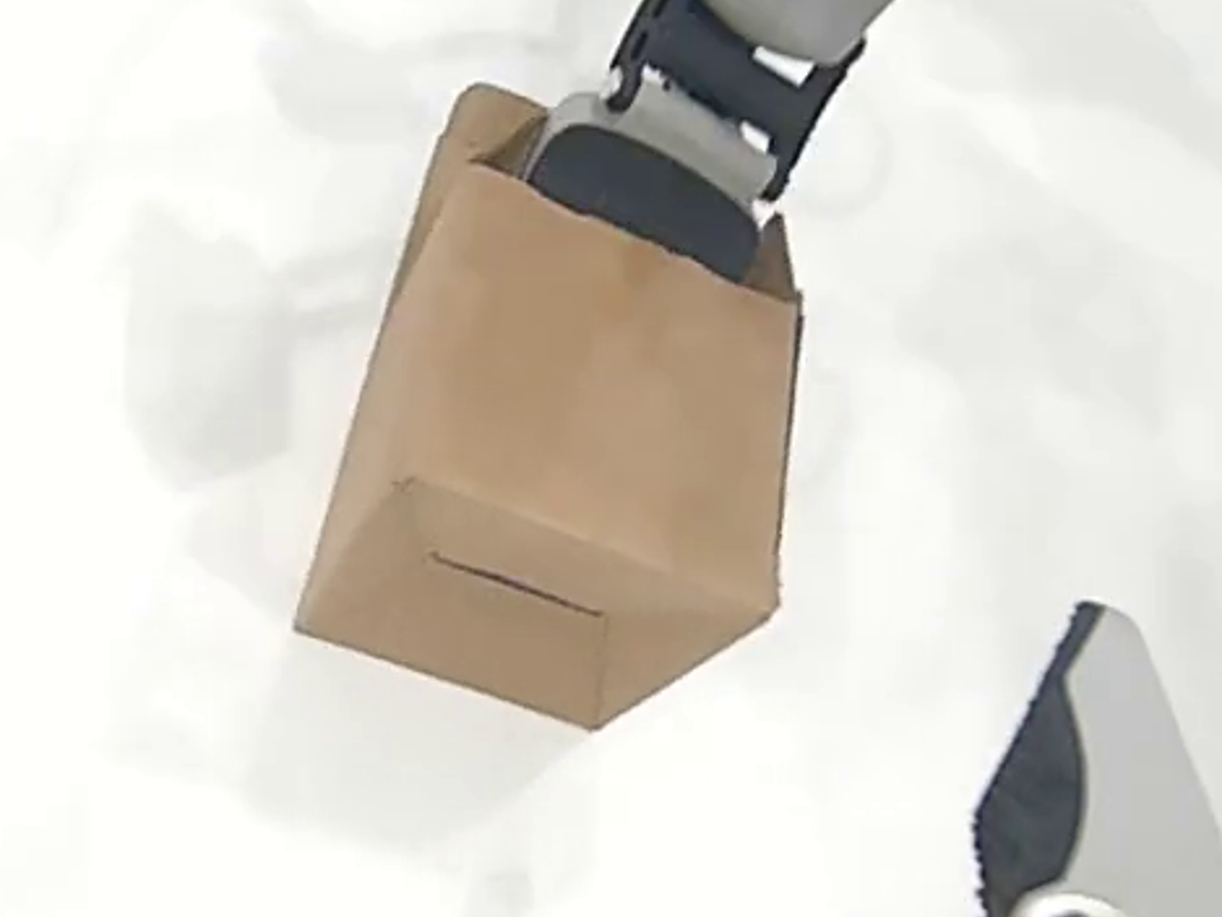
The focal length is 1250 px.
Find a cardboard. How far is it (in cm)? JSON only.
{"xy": [558, 501], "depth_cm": 23.7}
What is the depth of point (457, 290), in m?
0.25
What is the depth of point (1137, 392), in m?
0.44
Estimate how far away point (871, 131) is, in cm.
44.2
